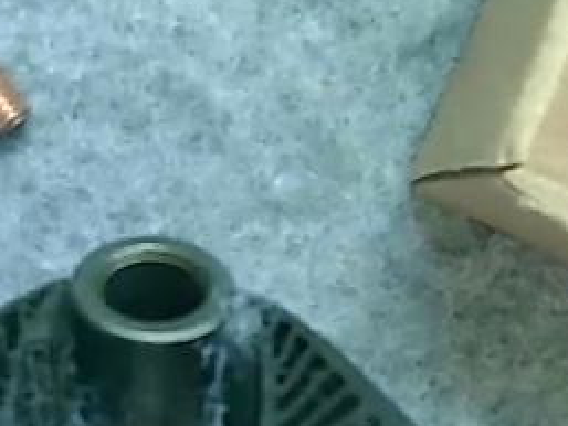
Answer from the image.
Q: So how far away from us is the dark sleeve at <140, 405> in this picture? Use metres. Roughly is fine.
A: 0.11m.
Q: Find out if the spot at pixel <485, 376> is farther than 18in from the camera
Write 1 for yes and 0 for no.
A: 0
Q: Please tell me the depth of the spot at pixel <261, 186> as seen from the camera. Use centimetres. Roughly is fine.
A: 18cm.
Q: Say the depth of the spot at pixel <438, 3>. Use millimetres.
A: 186mm.
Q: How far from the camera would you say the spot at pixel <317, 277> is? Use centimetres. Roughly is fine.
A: 18cm.
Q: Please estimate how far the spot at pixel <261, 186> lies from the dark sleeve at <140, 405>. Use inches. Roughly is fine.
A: 3in.
